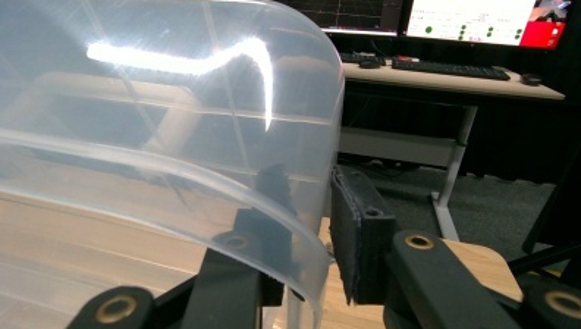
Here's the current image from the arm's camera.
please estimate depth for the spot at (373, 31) 1594 millimeters
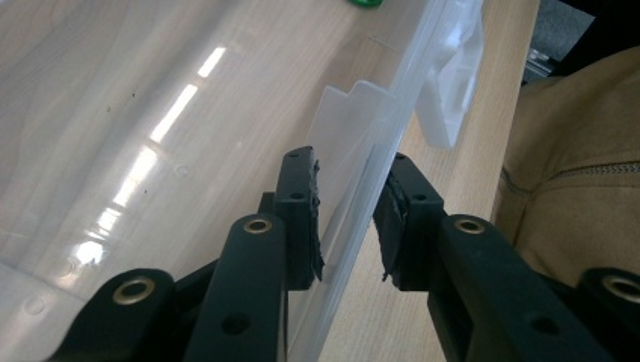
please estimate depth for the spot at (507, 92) 234 millimeters
